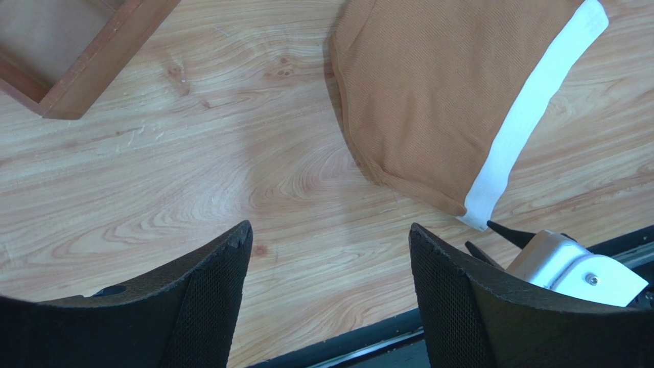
The surface at 145,119 and the surface at 559,286: which of them is farther from the lens?

That's the surface at 145,119.

Check: the surface at 258,340 nearer than 64 cm to camera?

yes

Is the surface at 233,199 more distant from the camera than 20 cm?

yes

How much is the distance from the surface at 145,119 to the surface at 325,210?

About 17.8 cm.

